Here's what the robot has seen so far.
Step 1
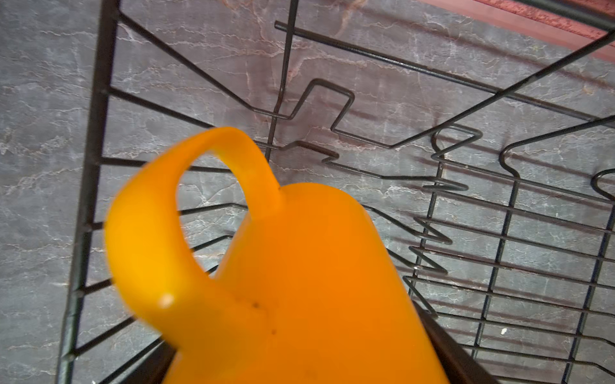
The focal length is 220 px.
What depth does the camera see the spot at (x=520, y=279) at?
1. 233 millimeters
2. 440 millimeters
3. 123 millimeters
1

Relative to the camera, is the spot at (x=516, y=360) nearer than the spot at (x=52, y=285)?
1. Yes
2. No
2

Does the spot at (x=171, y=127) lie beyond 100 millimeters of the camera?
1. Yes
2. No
1

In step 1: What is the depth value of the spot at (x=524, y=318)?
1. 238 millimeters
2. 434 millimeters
1

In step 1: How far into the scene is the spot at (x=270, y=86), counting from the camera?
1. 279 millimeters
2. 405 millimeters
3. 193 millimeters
3

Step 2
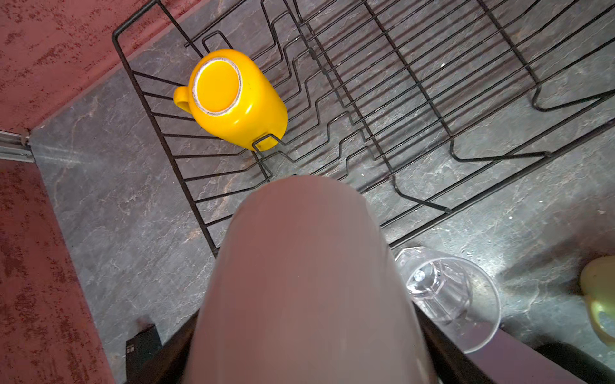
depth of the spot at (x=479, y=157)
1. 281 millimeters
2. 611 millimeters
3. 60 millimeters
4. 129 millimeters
1

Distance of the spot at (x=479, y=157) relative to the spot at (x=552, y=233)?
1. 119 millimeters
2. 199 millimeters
1

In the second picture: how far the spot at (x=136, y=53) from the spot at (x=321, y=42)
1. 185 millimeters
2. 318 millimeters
2

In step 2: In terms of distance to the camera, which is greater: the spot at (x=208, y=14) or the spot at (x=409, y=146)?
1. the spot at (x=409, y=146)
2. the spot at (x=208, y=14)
2

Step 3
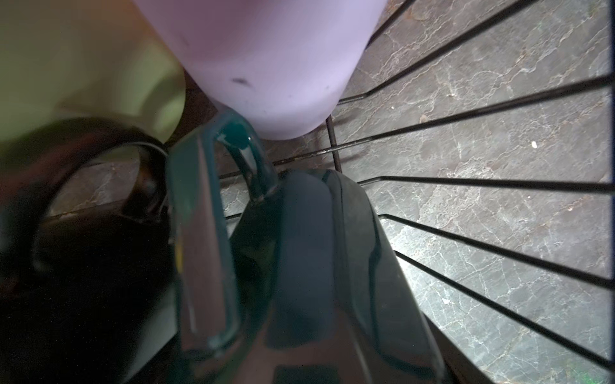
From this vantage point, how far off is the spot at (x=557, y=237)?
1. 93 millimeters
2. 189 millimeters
2

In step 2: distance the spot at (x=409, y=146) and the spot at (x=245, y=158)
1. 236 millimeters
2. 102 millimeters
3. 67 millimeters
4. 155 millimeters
1

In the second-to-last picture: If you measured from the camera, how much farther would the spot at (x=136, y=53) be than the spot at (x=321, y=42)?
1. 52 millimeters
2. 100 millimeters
1

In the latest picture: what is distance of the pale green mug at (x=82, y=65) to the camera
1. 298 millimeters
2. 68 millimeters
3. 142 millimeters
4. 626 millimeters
2

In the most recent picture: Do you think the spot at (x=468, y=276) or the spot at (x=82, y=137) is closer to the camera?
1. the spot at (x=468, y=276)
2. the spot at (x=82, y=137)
2

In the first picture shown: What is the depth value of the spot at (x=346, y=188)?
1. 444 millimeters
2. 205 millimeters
2

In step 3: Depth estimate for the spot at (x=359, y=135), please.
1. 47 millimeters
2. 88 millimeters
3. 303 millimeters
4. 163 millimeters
4

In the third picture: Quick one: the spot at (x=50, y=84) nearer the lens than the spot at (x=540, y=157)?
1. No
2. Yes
2

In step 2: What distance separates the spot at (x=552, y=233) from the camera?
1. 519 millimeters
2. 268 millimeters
2

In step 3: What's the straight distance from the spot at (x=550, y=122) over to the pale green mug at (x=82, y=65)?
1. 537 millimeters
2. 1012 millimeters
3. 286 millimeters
3

